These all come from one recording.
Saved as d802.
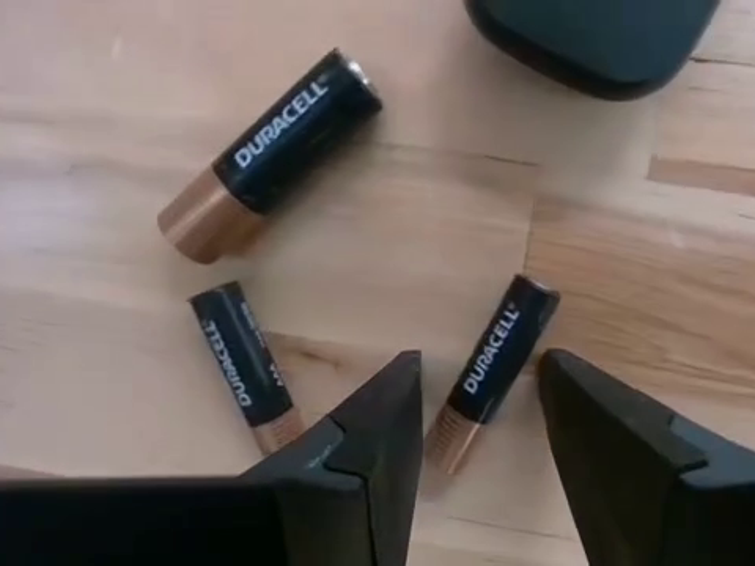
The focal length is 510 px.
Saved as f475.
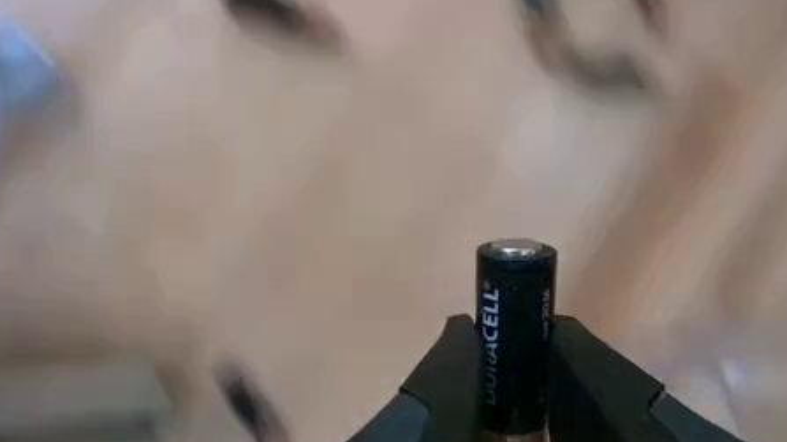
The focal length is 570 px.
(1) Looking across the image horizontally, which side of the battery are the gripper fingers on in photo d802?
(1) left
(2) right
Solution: 2
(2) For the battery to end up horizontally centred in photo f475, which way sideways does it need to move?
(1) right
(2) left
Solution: 2
